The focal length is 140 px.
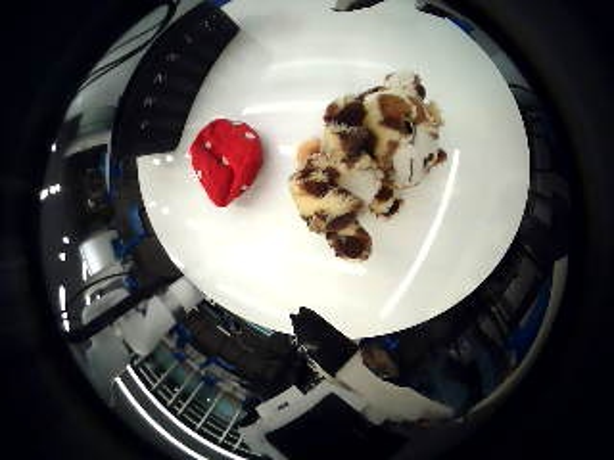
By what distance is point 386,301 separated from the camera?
7.30 inches

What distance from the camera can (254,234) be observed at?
21.3 cm

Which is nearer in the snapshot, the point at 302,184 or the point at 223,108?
the point at 302,184

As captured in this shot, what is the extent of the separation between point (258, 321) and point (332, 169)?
34.4 cm

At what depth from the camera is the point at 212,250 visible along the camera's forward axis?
0.836 feet

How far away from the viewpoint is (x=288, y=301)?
23.7 centimetres

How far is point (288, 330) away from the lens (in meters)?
0.266

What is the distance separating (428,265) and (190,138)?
0.442 meters

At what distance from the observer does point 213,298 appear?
314mm

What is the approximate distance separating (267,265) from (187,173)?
0.238 meters

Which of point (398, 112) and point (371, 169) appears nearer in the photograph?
point (398, 112)

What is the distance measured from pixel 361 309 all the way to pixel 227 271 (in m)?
0.255

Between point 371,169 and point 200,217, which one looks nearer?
point 371,169

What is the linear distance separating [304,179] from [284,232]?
0.352 ft

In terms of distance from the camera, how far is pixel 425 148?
0.249 ft

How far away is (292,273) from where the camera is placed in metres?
0.214

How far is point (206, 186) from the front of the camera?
0.534ft

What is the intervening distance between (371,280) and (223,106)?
0.346 metres

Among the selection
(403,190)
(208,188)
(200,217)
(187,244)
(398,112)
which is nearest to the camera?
(398,112)

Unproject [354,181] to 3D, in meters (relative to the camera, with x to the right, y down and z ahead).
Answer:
(0.037, -0.034, 0.101)

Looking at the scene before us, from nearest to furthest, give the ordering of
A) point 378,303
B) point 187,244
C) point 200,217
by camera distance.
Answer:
point 378,303 < point 200,217 < point 187,244

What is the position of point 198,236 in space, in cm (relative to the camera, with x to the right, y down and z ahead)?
(-21.9, 2.1, 25.7)

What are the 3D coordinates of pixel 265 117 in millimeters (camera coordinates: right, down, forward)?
(-50, -143, 156)
